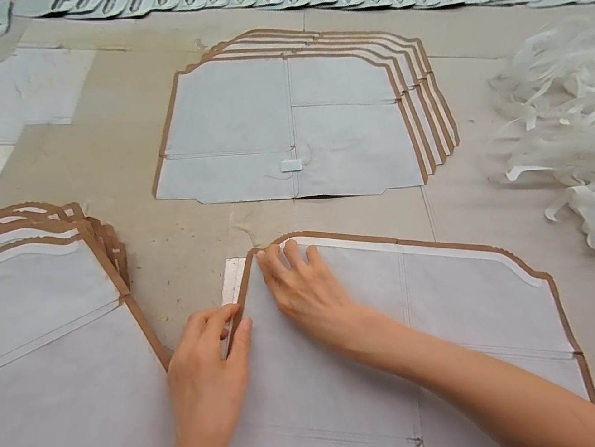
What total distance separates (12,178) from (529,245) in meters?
0.805

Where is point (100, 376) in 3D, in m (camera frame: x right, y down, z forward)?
(-0.195, 0.151, 0.267)

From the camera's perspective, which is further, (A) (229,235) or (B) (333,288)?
(A) (229,235)

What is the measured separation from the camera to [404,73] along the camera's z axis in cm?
53.2

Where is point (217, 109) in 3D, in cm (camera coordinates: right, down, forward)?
(-14.6, -20.6, 49.0)

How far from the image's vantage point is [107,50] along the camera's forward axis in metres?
0.557

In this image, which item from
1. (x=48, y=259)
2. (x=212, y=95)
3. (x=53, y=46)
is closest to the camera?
(x=48, y=259)

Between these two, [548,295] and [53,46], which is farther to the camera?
[53,46]

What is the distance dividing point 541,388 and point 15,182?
0.709 metres

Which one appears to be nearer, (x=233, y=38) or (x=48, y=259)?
(x=48, y=259)

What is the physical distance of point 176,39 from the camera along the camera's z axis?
0.573 m

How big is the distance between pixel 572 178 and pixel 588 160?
34 mm

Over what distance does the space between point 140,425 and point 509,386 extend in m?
0.344

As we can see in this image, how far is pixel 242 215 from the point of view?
1.316 feet

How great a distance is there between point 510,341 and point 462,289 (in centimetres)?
7.7

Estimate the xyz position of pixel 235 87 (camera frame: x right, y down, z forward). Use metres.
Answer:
(-0.117, -0.256, 0.509)

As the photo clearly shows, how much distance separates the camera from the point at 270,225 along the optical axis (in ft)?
1.292

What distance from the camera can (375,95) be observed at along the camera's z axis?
19.91 inches

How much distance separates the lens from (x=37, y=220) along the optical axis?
0.340 metres

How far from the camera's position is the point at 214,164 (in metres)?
0.433

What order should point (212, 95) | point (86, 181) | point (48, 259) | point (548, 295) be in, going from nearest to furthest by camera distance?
point (48, 259), point (548, 295), point (86, 181), point (212, 95)

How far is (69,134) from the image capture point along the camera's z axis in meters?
0.459

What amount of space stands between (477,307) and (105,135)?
61.6 centimetres
